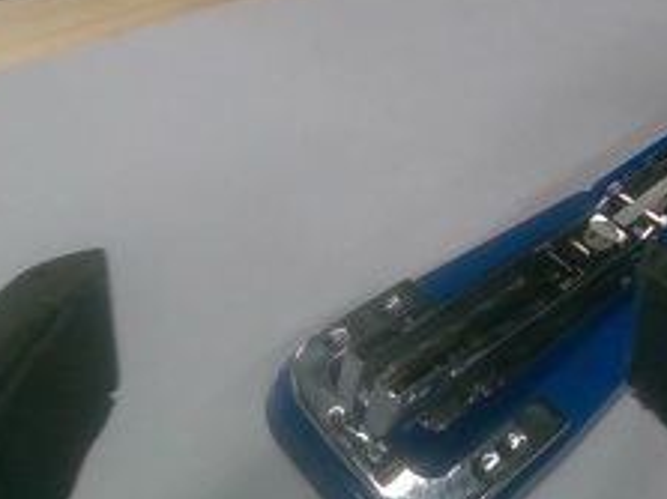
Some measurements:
Input: Along the viewing direction, how far away is the surface at (246, 458)? Answer in a sentence.
Output: The surface at (246, 458) has a depth from the camera of 15.1 cm.
Input: quick check: the surface at (465, 156) or the surface at (40, 279) closer to cam? Answer in a sentence.
Output: Of the surface at (40, 279) and the surface at (465, 156), the one nearer the lens is the surface at (40, 279).
Input: Going by depth from the camera, is the surface at (569, 339) the nearer one relative to the surface at (390, 201)?
Output: yes
Input: What is the true 3D distance from the surface at (171, 267) to the surface at (40, 279)? Answer in a sentence.
Output: Measured point to point, the surface at (171, 267) and the surface at (40, 279) are 10.1 cm apart.
Input: Give me the range from the camera to the surface at (608, 252). Answer in a sentence.
Output: As far as I can tell, the surface at (608, 252) is 16.7 cm from the camera.
